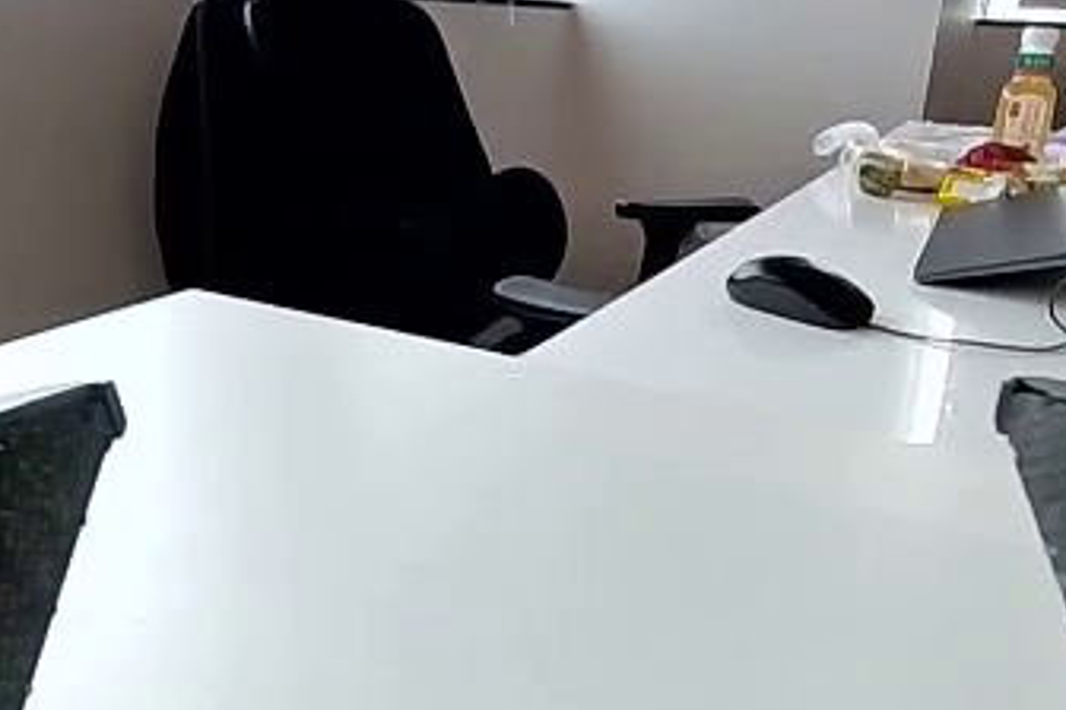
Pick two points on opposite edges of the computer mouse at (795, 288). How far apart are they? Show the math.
Physical span ≈ 9.8 cm
Edge pixels: (734, 271), (874, 311)
Apparent span = sqrt((874 - 734)^2 + (311 - 271)^2) = 146 px
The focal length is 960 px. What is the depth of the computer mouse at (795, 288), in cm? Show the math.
Depth = focal length * physical span / apparent span = 960 * 9.8 / 146 = 64.4 cm
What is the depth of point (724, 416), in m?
0.485
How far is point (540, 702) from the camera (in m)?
0.281
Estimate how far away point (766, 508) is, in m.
0.396
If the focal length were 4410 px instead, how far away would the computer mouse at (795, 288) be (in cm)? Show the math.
Depth = focal length * physical span / apparent span = 4410 * 9.8 / 146 = 296.0 cm
